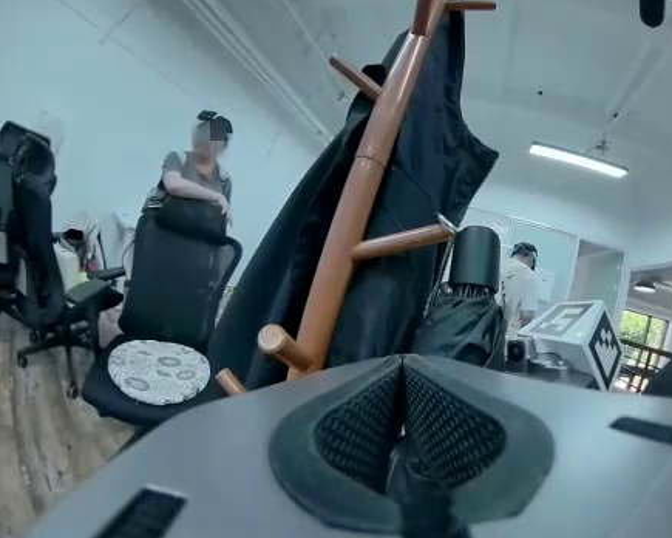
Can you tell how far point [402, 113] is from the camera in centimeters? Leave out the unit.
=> 21
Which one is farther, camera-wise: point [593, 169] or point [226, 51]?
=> point [226, 51]
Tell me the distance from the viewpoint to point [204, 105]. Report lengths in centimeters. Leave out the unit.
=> 229
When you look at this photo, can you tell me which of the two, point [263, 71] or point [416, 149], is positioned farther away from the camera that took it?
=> point [263, 71]
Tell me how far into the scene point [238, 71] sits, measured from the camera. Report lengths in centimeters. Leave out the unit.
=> 241
